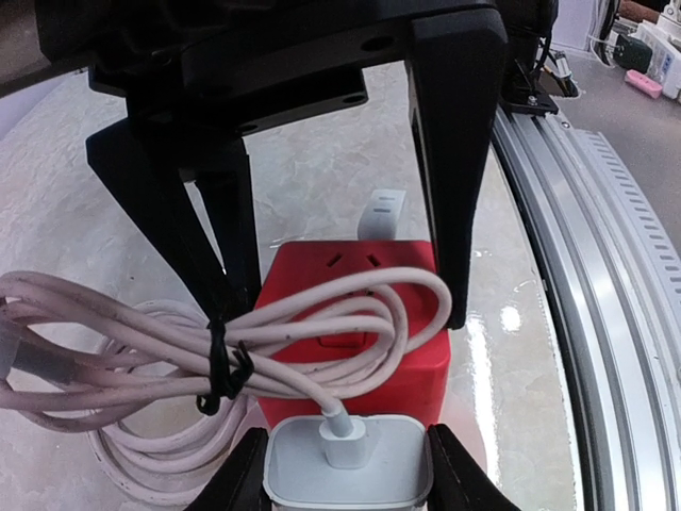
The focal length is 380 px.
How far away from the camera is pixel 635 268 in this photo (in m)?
0.219

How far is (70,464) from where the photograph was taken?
5.88 inches

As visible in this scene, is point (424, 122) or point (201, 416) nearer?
point (424, 122)

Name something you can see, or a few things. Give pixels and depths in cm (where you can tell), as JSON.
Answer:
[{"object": "bundled white cable", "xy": [161, 341]}, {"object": "white plug", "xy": [347, 460], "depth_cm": 7.7}, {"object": "socket", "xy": [402, 253], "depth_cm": 10.5}]

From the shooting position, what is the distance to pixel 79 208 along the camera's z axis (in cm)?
28.5

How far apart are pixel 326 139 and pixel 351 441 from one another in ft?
0.949

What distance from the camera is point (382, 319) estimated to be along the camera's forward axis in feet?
0.238

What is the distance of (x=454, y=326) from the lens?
0.339 ft

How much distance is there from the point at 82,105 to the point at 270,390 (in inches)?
23.03

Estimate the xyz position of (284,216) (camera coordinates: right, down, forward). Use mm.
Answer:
(-40, -28, 263)

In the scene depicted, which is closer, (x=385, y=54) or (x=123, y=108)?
(x=385, y=54)

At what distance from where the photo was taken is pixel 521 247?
239mm

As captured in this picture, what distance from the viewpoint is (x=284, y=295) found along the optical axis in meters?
0.097

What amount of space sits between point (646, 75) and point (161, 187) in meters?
0.786

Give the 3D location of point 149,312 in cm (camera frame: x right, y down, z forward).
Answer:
(-12.1, 3.5, 21.4)

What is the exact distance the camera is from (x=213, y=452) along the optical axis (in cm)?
16.2

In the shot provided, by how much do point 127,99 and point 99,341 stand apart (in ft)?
0.586

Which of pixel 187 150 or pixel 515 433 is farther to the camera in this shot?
pixel 515 433
